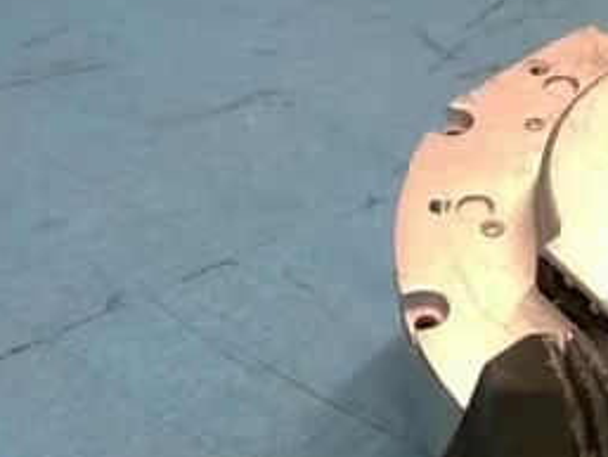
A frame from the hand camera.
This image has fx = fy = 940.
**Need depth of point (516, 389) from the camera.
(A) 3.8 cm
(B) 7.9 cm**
B

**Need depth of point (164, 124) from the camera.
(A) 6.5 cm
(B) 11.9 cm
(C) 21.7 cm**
C

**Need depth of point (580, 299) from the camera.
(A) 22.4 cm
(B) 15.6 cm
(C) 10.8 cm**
C

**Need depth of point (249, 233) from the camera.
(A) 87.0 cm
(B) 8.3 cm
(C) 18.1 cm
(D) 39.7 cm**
C

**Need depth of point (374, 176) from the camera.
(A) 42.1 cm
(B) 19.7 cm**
B

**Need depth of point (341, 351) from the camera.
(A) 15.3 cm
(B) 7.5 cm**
A

